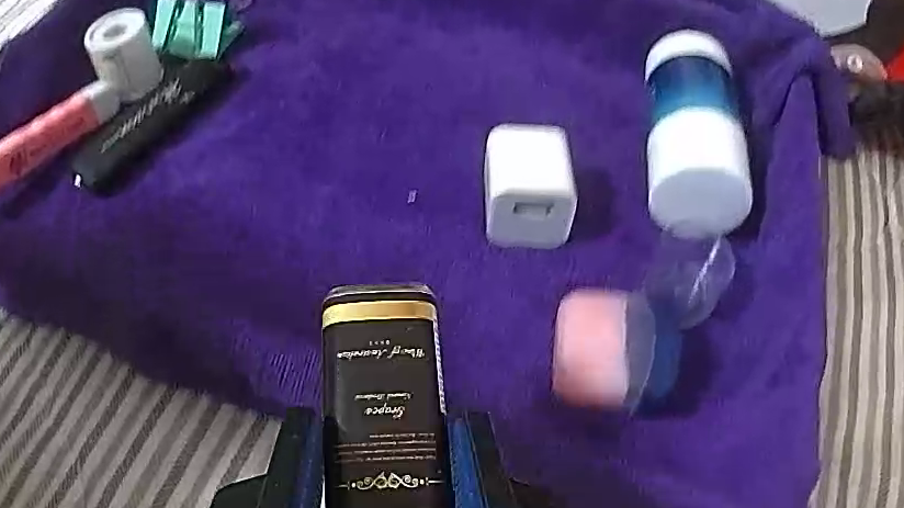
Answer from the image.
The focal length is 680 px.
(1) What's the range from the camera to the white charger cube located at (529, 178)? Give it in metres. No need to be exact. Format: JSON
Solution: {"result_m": 0.20}
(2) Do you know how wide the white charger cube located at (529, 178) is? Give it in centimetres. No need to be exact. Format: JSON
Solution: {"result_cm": 3}
